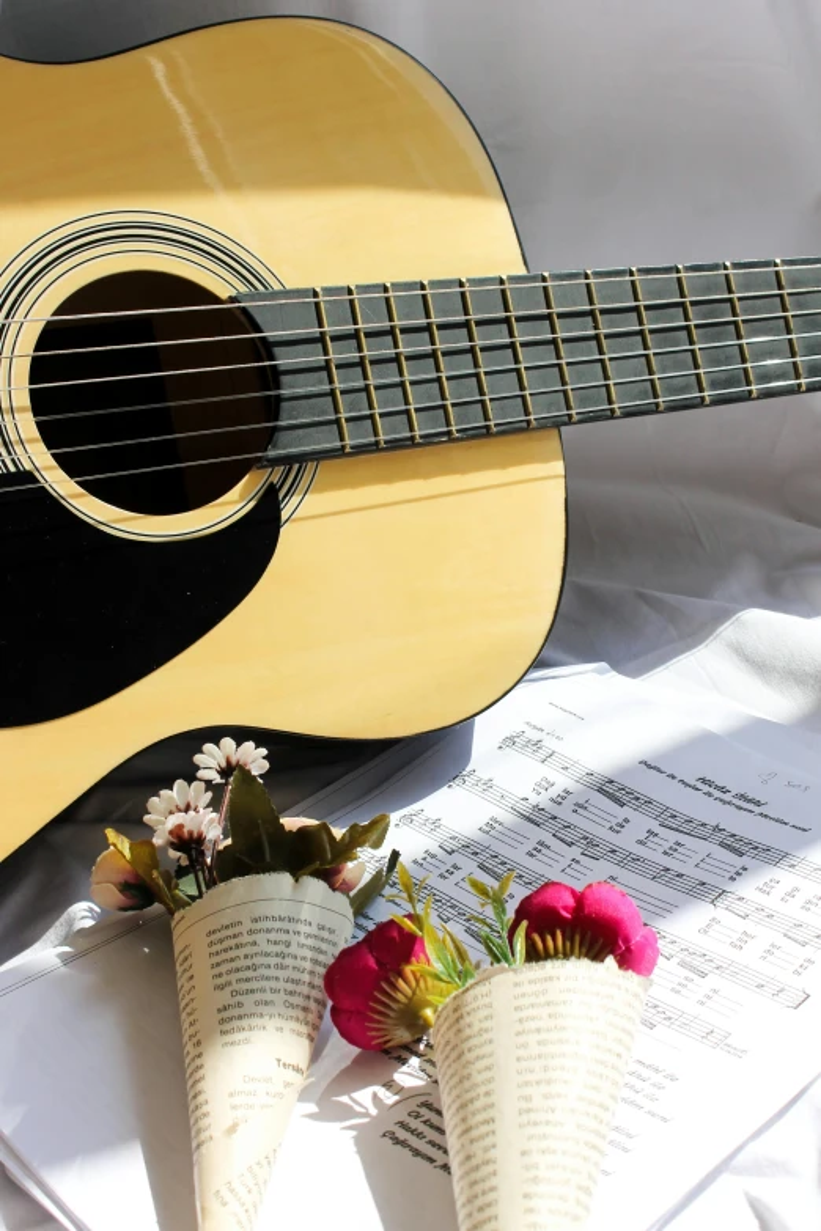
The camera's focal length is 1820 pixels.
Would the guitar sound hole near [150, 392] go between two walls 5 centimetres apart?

nope

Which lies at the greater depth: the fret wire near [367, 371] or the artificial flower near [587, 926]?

My answer is the fret wire.

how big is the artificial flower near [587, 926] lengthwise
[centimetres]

Roughly 4.5 centimetres at its longest.

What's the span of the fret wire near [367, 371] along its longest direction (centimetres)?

I'd say 6.2 centimetres.

